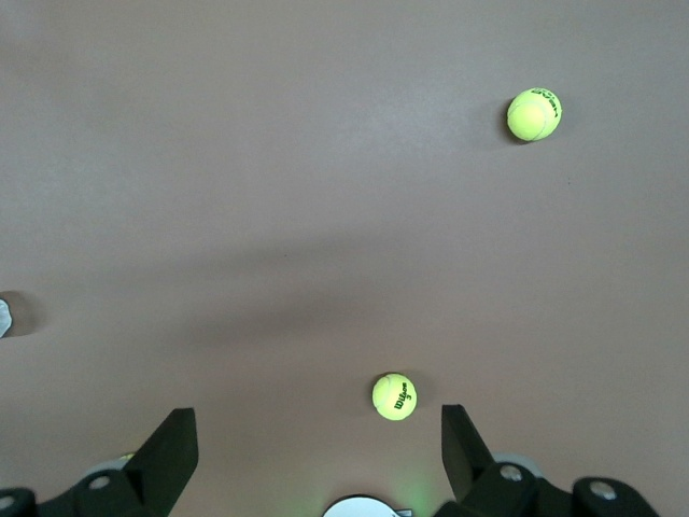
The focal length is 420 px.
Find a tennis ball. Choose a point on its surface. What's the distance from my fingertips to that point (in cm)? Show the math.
Where the fingertips would meet: pixel (319, 412), depth ≈ 16.4 cm
Tennis ball: pixel (534, 112), depth ≈ 53.5 cm
Ahead = object depth - fingertip depth = 53.5 - 16.4 = 37.1 cm
Right of the fingertips ≈ 25.3 cm
Down from the fingertips ≈ -25.1 cm
Distance = √(ahead² + right² + down²) = √(37.1² + 25.3² + (-25.1)²) = 51.4 cm
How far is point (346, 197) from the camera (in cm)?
61.9
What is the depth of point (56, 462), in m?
0.72
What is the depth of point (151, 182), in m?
0.62
